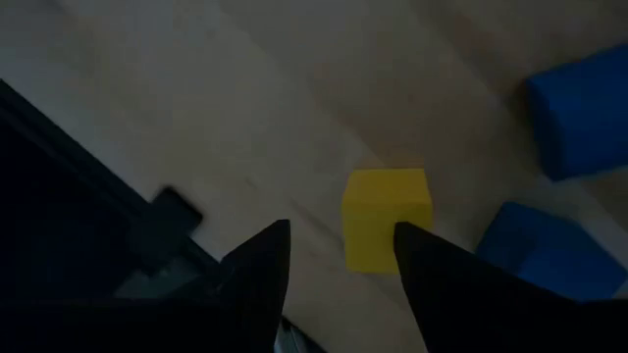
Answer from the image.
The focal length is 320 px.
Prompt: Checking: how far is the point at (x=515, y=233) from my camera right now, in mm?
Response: roughly 111 mm

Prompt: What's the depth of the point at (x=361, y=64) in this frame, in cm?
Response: roughly 11.4 cm

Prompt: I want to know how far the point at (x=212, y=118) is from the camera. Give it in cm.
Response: roughly 13.5 cm

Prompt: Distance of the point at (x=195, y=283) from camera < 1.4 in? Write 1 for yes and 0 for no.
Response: 0

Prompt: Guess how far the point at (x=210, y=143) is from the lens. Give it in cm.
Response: roughly 14.0 cm

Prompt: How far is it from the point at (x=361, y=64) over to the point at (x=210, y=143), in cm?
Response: roughly 7.3 cm

